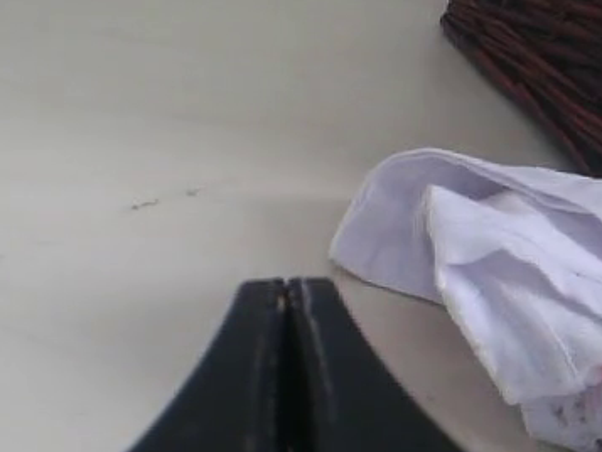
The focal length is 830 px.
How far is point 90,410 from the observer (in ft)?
0.987

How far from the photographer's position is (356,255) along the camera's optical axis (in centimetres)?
37.9

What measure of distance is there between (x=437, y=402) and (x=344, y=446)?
26.7 cm

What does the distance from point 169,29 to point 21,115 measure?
0.129 metres

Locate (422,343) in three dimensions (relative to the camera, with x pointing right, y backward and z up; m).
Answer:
(0.050, -0.357, -0.048)

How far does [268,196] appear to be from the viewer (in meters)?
0.405

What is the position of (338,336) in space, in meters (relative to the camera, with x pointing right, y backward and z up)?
(0.004, -0.099, -0.013)

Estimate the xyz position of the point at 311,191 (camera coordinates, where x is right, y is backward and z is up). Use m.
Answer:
(0.005, -0.415, 0.017)

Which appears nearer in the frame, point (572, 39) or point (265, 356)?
point (265, 356)

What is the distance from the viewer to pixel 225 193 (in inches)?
15.76

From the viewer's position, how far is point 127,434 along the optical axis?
0.976ft

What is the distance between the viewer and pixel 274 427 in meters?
0.084

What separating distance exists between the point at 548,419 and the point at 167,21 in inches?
12.75

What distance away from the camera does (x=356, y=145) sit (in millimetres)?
453

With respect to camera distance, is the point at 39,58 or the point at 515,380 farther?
the point at 39,58

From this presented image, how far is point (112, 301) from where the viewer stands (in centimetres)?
33.8

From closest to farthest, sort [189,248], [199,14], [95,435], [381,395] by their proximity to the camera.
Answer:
1. [381,395]
2. [95,435]
3. [189,248]
4. [199,14]

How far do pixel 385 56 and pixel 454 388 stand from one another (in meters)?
0.258

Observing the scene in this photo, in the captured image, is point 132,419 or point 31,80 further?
point 31,80

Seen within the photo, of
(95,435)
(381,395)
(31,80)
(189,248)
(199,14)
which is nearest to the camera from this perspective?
(381,395)

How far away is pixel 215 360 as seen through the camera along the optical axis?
0.094 meters

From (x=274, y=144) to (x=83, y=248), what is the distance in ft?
0.413

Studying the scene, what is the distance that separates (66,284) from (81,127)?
106mm
